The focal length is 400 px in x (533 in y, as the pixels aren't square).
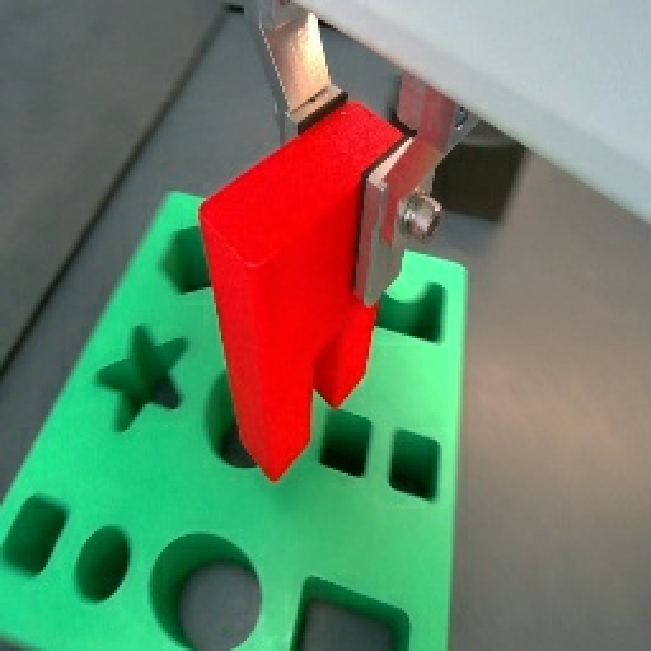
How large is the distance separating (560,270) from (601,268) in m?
0.037

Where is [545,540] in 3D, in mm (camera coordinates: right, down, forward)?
(143, 100, 248)

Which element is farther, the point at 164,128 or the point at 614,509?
the point at 164,128

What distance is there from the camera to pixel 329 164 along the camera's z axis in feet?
0.396

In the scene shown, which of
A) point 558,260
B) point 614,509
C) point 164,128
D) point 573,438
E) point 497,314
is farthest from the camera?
point 164,128

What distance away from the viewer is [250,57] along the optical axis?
0.497 meters

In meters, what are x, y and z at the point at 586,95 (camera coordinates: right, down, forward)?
(0.040, -0.026, 0.059)

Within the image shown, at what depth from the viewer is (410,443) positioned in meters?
0.234

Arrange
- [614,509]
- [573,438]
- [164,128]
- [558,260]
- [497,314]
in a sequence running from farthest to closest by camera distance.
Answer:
[164,128]
[558,260]
[497,314]
[573,438]
[614,509]

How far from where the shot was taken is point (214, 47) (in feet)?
1.662

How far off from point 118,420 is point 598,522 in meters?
0.303

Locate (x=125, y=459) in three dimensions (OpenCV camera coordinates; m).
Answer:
(-0.106, 0.054, 0.218)

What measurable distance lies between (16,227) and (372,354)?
28.2 centimetres

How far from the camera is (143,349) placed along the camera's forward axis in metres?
0.267

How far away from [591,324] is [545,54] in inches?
12.66

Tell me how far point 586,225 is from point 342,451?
0.292 metres

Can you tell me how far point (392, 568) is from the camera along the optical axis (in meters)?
0.195

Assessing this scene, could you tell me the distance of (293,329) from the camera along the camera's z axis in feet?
0.414

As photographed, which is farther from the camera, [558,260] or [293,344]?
[558,260]

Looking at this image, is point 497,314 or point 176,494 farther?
point 497,314

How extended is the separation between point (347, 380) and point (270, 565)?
3.13 inches

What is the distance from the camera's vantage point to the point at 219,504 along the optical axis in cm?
20.8

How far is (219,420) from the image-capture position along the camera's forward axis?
261mm
